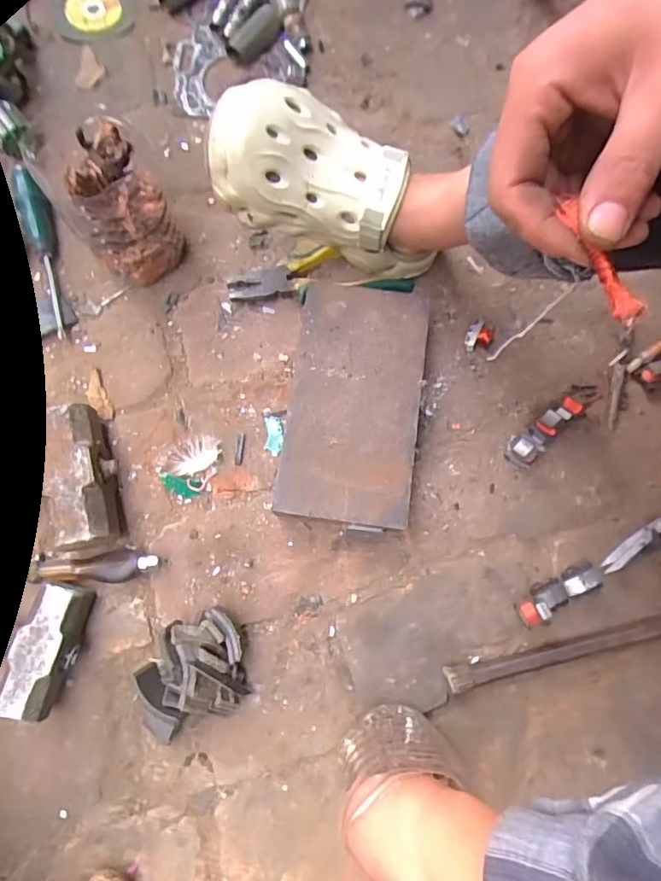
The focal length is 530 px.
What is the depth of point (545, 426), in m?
0.503
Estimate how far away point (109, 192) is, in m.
0.452
